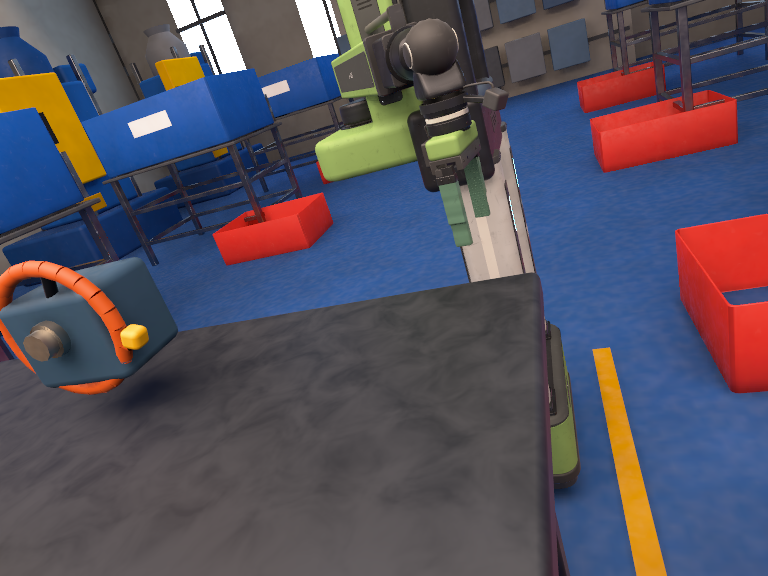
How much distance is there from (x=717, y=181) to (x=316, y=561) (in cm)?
337.1

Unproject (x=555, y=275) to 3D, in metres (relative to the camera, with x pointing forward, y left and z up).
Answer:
(2.561, -0.839, 0.061)

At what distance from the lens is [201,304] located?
3.822m

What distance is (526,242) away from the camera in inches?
58.57

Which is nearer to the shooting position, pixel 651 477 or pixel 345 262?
pixel 651 477

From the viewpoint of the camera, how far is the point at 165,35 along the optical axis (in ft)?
28.177

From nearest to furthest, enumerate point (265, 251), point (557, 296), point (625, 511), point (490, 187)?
point (490, 187) → point (625, 511) → point (557, 296) → point (265, 251)

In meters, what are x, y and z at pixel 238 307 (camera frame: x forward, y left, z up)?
(3.521, 0.979, -0.131)

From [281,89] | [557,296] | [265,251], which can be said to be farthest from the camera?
[281,89]

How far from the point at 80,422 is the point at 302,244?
3.575 metres

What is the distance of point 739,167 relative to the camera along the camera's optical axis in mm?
3119

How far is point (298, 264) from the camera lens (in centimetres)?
400.4

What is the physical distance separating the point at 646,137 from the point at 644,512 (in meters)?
3.084

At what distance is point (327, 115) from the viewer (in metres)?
10.810

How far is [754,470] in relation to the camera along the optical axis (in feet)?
4.239

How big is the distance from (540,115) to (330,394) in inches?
270.93

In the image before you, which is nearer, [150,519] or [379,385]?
[150,519]

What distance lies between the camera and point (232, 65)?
34.996 feet

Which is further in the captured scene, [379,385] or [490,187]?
[490,187]

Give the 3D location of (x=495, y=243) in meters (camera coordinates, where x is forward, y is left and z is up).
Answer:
(1.133, -0.241, 0.096)

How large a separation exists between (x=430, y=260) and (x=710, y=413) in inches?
76.43

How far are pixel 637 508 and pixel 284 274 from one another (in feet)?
9.839

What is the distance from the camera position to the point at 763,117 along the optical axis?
12.683 feet
